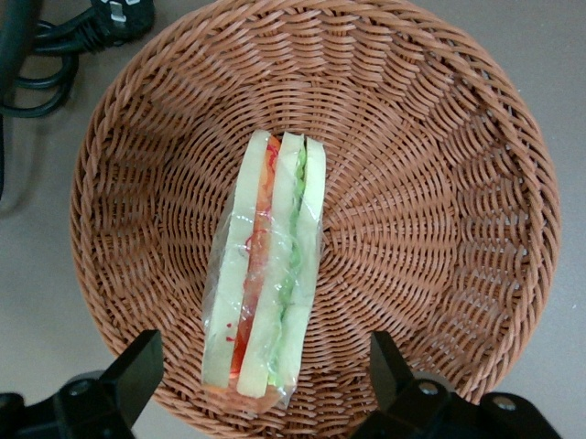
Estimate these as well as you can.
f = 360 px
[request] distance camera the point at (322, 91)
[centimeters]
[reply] The point at (322, 91) sits about 23 centimeters away.
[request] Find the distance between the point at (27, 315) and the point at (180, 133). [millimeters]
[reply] About 217 millimeters.
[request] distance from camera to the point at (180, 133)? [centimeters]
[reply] Approximately 25 centimeters.
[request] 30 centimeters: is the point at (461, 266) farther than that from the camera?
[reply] no
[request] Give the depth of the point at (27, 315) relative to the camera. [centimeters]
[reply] 31 centimeters or so.
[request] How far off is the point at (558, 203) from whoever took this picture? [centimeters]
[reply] Roughly 19 centimeters.
